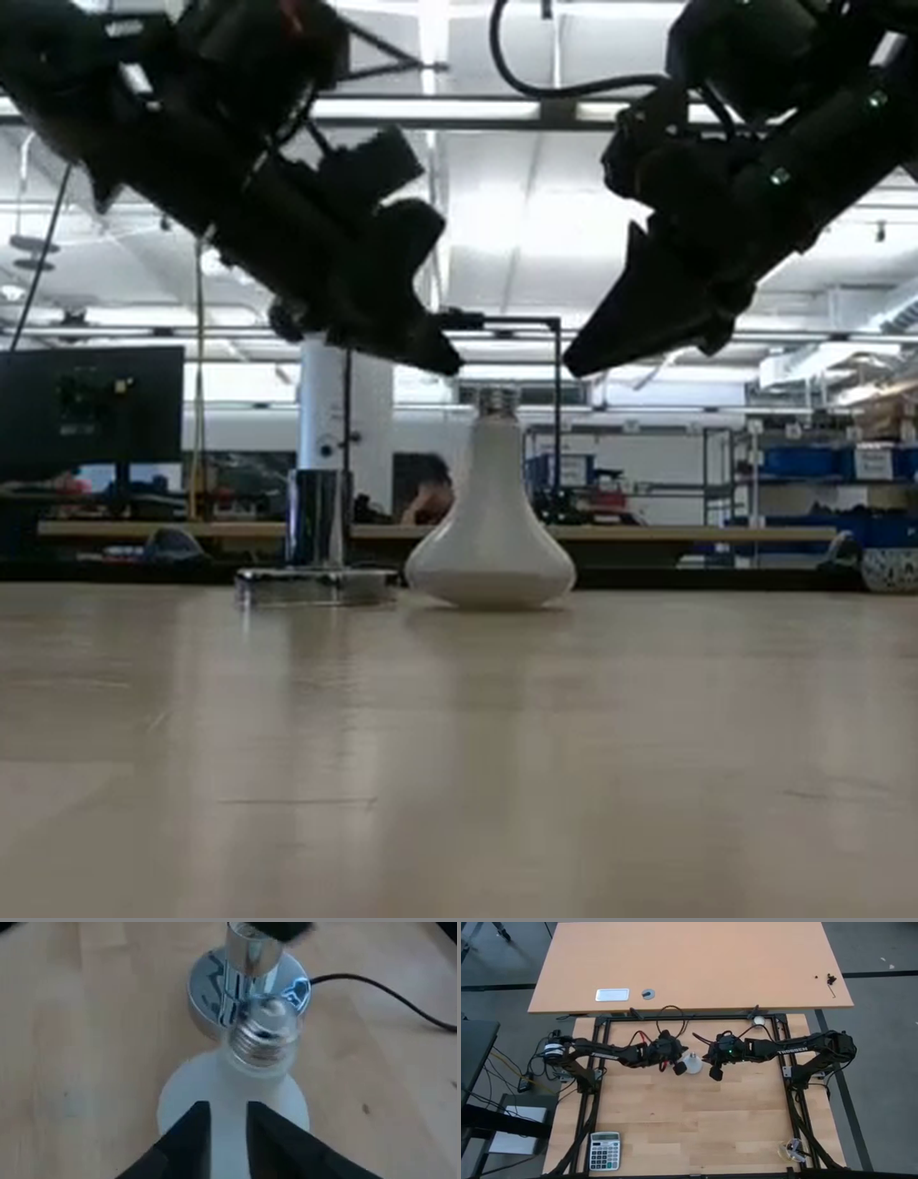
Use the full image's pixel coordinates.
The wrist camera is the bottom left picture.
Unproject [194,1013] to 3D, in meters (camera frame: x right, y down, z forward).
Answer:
(-0.027, -0.029, 0.282)

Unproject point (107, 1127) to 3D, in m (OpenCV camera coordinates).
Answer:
(-0.081, 0.051, 0.236)

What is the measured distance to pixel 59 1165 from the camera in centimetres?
22.0

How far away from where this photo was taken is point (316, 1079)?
0.27 m

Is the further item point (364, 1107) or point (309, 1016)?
point (309, 1016)

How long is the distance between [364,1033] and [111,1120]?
0.20m

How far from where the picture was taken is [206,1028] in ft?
0.91

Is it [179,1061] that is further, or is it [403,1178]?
[179,1061]

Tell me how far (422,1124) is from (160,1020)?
199mm

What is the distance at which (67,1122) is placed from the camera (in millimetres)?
235

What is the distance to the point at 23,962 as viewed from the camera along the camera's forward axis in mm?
311

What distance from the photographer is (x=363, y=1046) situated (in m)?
0.28

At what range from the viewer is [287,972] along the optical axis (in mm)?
303

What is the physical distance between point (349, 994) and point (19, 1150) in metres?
0.27

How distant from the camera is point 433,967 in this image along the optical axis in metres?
0.34

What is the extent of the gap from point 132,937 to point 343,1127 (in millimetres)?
245

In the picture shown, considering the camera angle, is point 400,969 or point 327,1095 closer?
point 327,1095
